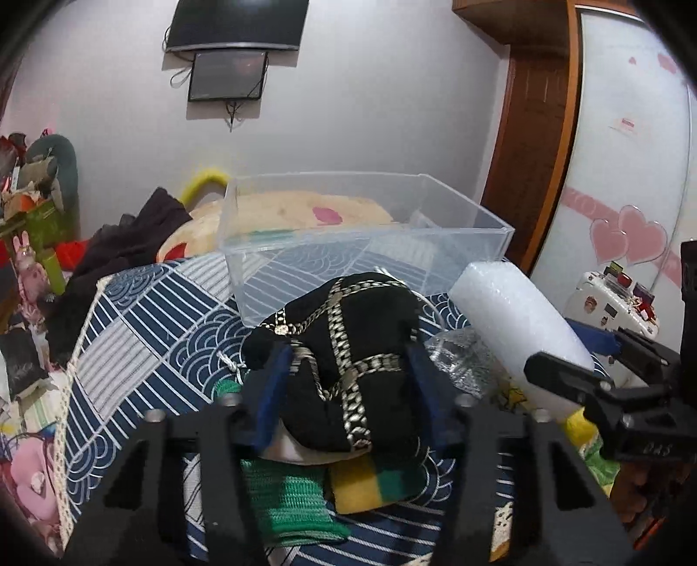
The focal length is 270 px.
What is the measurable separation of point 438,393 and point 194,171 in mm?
1570

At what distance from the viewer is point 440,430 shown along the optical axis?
0.214ft

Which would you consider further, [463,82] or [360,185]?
[463,82]

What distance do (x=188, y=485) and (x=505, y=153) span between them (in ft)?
8.014

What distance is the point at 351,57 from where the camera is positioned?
1.164 meters

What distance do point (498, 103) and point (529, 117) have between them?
0.353 meters

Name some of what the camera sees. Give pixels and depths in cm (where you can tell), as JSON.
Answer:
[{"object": "pale pillow", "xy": [305, 213], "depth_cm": 30.9}, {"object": "yellow-green cloth", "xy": [375, 483], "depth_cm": 9.1}, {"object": "dark garment", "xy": [131, 244], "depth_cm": 56.1}, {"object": "clear plastic box", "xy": [436, 235]}, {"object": "blue patterned bedspread", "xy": [144, 331], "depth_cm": 16.9}]

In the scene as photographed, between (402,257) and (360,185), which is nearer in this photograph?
(402,257)

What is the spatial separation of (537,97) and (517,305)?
2.279 m

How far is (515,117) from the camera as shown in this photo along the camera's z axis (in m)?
1.548

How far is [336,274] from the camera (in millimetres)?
185

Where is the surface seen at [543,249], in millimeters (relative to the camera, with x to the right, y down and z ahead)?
(1006, -166, 1116)

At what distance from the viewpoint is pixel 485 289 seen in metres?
0.142

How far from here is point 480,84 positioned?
152.6cm

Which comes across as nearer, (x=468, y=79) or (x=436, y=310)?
(x=436, y=310)

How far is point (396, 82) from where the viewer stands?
134.8 centimetres

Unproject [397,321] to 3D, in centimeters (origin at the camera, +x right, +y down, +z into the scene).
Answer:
(2.2, 1.8, 12.0)

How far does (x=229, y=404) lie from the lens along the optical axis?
0.235 feet
